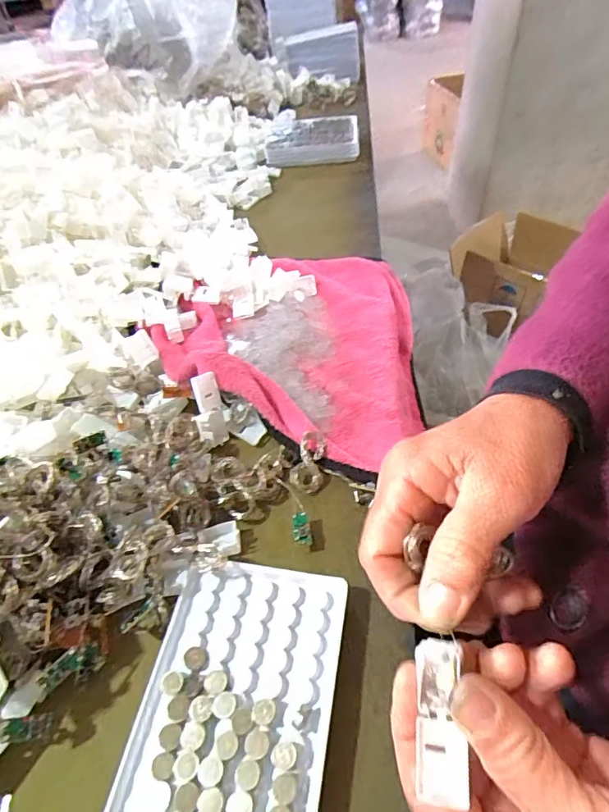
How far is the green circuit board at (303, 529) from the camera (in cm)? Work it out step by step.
Edges: (302, 511), (308, 546)
Physical size ≈ 2.3 cm
Apparent size = √((308 − 302)² + (546 − 511)²) = 36 px
Focal length ≈ 480 px
Depth = focal length × physical size / apparent size = 480 × 2.3 / 36 = 30.7 cm
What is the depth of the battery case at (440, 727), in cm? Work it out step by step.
Edges: (443, 639), (442, 808)
Physical size ≈ 6.8 cm
Apparent size = √((443 − 442)² + (808 − 639)²) = 169 px
Depth = focal length × physical size / apparent size = 480 × 6.8 / 169 = 19.3 cm
